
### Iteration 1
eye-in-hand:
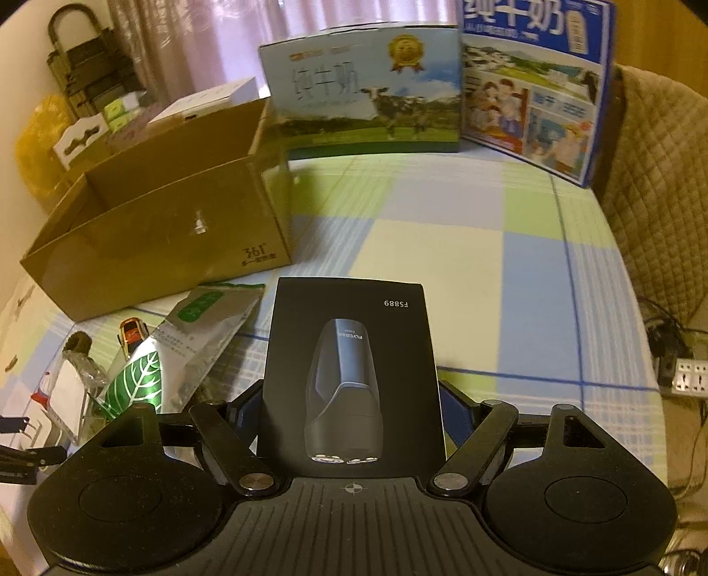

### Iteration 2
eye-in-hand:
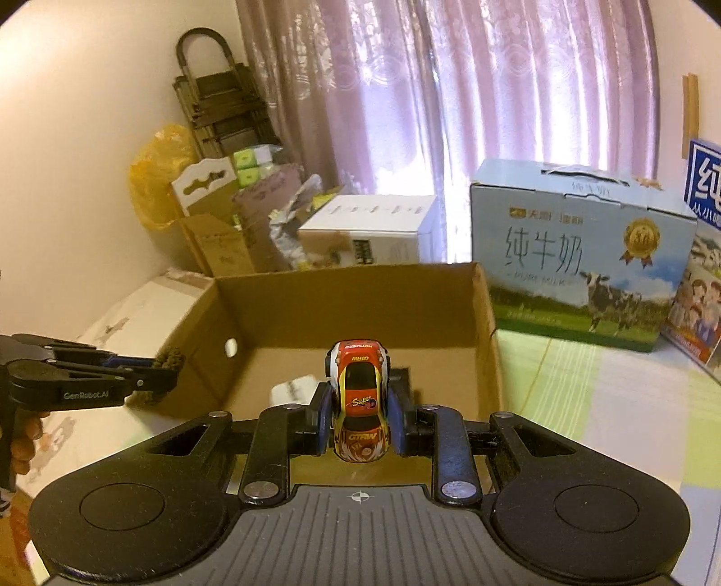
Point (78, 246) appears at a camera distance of one hundred nine centimetres.
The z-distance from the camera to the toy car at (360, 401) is twelve centimetres.
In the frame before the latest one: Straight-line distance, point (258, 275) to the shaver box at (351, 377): twenty-five centimetres.
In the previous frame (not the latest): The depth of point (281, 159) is thirty-eight centimetres.
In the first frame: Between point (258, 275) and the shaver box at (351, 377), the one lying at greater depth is point (258, 275).
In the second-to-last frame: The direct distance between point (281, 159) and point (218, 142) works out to eleven centimetres.
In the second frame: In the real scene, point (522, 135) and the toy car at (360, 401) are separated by one hundred twenty-eight centimetres, point to point.
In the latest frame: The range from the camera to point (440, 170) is one hundred twenty-five centimetres.
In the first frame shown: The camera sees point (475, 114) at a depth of forty-one centimetres.
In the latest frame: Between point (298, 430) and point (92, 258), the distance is one hundred sixty-three centimetres.
